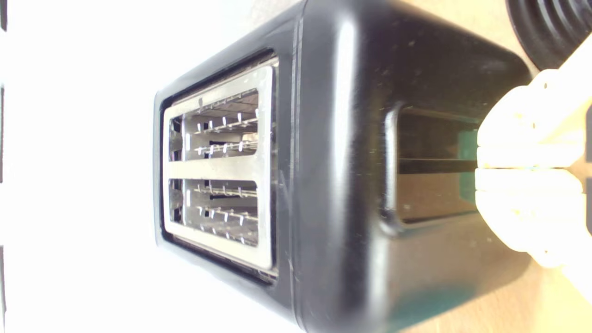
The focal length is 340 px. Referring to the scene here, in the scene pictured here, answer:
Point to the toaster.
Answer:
(333, 162)

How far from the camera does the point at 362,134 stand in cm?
21.8

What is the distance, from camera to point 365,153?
0.714ft

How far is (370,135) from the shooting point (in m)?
0.218

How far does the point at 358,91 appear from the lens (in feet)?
0.722

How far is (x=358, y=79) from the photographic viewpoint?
221mm
